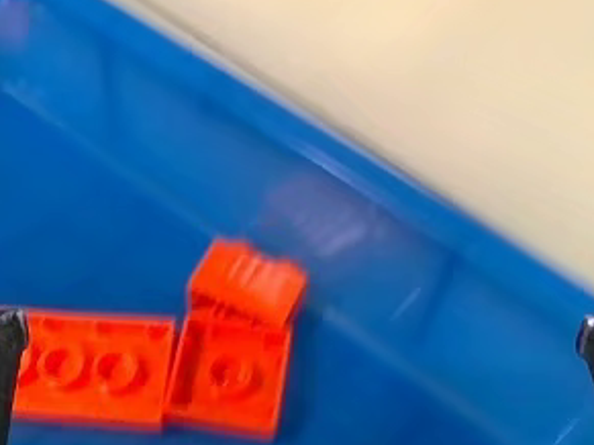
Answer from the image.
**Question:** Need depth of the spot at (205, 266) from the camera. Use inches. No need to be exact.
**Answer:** Around 9 in.

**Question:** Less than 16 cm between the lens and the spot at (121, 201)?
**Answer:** No.

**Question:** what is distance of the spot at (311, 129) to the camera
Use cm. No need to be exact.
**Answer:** The depth is 20 cm.

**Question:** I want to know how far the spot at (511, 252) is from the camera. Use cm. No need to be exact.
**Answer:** Around 18 cm.

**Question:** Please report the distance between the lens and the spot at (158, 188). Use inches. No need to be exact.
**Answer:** 10 in, roughly.

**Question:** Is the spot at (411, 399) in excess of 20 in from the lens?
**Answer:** No.

